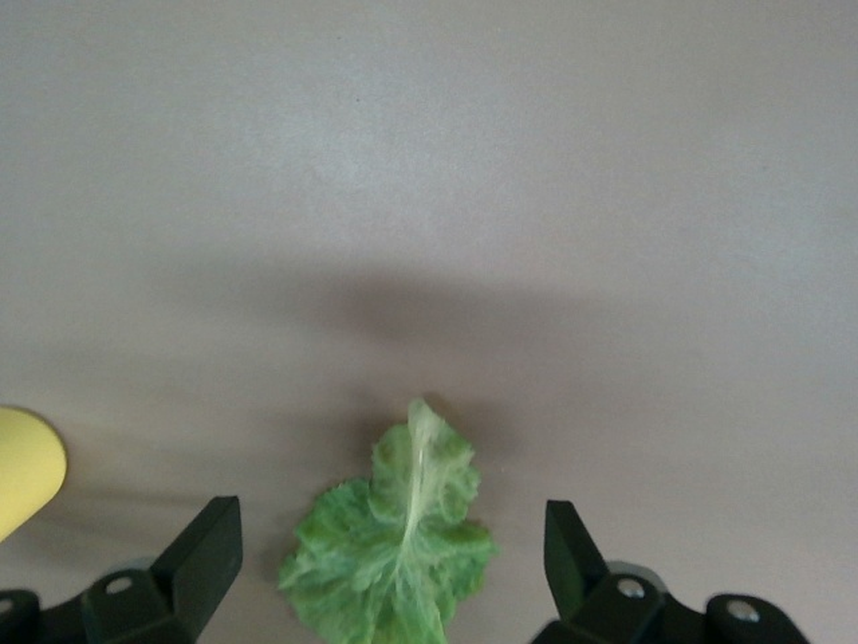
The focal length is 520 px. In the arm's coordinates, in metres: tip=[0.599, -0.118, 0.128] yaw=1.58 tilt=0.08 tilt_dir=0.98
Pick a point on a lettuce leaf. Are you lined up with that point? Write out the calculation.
Lettuce leaf: pixel (385, 562)
Where the gripper would land: (394, 393)
Error right in the image ≈ -0.008 m
Error up in the image ≈ -0.094 m
Image right, in the arm's axes = (cos(yaw), sin(yaw)) = (cos(1.58), sin(1.58)) = (-0.009, 1.000)
Image up, in the arm's axes = (-sin(yaw), cos(yaw)) = (-1.000, -0.009)
Move = error right × image right + error up × image up = -0.008 × (-0.009, 1.000) + (-0.094) × (-1.000, -0.009) = (0.094, -0.007) m
Target = tip + move = (0.599, -0.118) + (0.094, -0.007) = (0.693, -0.125) m
Length of the move = √(0.094² + (-0.007)²) = 0.094 m
Lined up (within 0.02 m)? 0.094 ≥ 0.02, so no
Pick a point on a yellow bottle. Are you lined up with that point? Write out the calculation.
Yellow bottle: pixel (31, 446)
Where the gripper would land: (394, 393)
Error right in the image ≈ -0.186 m
Error up in the image ≈ -0.016 m
Image right, in the arm's axes = (cos(yaw), sin(yaw)) = (cos(1.58), sin(1.58)) = (-0.009, 1.000)
Image up, in the arm's axes = (-sin(yaw), cos(yaw)) = (-1.000, -0.009)
Move = error right × image right + error up × image up = -0.186 × (-0.009, 1.000) + (-0.016) × (-1.000, -0.009) = (0.018, -0.186) m
Target = tip + move = (0.599, -0.118) + (0.018, -0.186) = (0.617, -0.304) m
Length of the move = √(0.018² + (-0.186)²) = 0.187 m
Lined up (within 0.02 m)? 0.187 ≥ 0.02, so no
